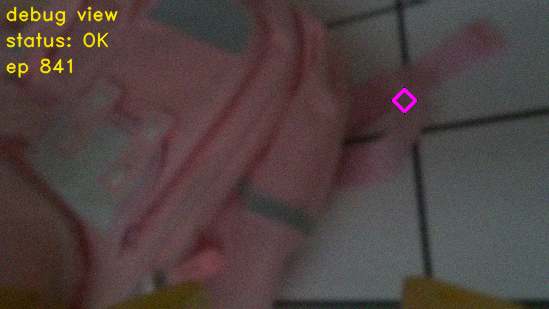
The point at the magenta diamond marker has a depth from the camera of 245 mm.
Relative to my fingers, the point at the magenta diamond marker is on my right.
